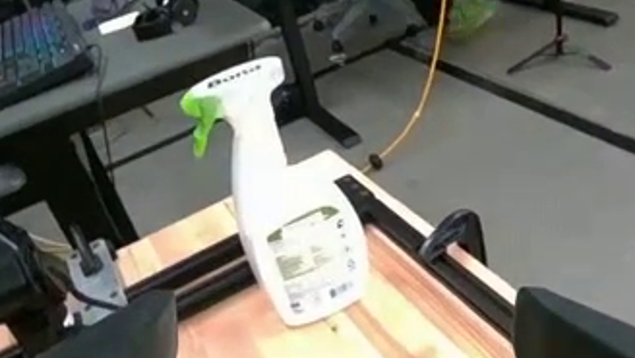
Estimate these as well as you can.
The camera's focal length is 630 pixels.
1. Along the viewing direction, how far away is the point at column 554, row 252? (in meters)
1.81 metres
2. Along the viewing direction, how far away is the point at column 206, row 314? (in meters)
0.66 metres
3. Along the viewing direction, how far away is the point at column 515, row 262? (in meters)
1.81 metres
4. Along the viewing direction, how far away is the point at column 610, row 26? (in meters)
2.92 metres
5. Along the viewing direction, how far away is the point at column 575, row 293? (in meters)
1.67 metres
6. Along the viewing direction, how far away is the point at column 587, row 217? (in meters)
1.91 metres
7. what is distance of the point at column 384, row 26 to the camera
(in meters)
3.26 metres
